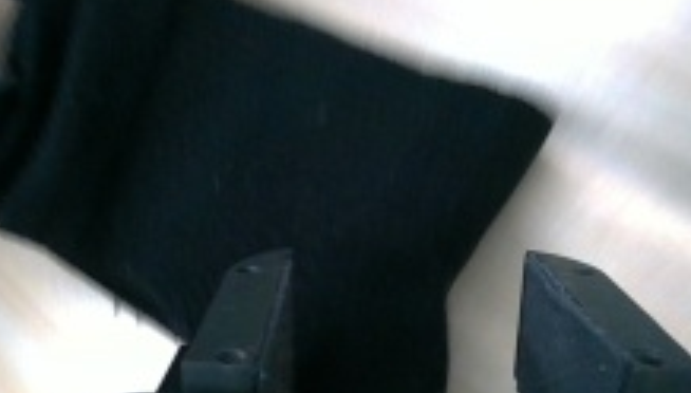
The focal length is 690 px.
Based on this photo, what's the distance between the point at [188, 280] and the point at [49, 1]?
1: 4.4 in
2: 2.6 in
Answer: 2
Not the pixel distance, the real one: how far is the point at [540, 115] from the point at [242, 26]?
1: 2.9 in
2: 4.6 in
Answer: 1
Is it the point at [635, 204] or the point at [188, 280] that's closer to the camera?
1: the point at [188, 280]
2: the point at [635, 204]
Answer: 2
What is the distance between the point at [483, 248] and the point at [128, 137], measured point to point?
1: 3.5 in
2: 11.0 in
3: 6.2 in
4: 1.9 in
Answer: 1
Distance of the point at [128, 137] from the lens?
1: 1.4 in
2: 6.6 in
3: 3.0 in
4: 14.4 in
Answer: 2
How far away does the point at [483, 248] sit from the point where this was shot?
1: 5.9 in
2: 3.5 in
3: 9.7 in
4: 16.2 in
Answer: 1
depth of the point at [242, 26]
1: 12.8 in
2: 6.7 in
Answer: 2
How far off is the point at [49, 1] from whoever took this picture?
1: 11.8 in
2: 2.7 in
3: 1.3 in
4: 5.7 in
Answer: 4
